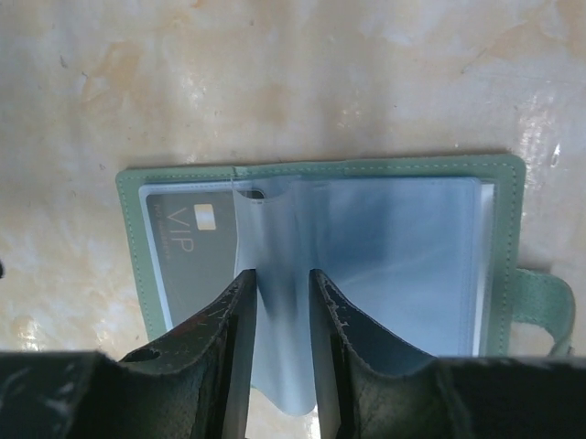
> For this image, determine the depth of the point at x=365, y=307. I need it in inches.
6 in, roughly.
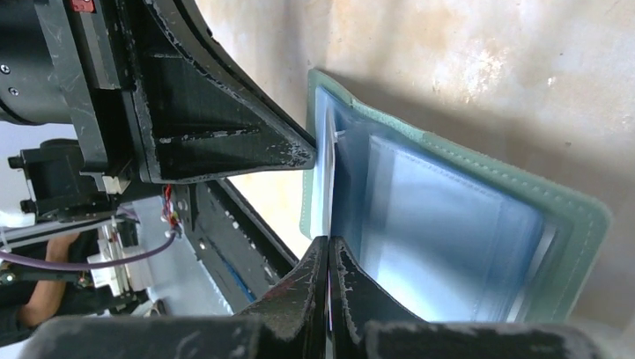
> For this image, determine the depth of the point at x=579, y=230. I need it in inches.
4 in, roughly.
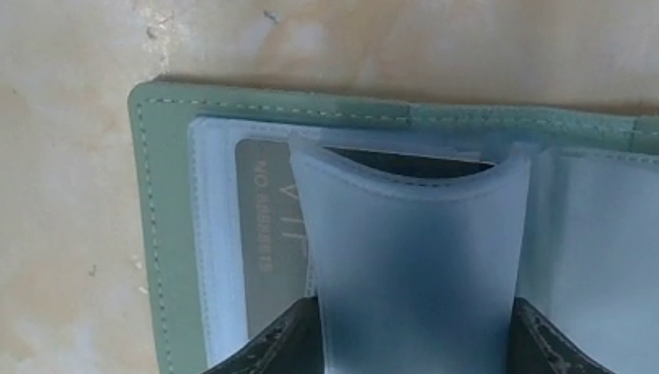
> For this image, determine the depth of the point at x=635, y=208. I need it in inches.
5 in, roughly.
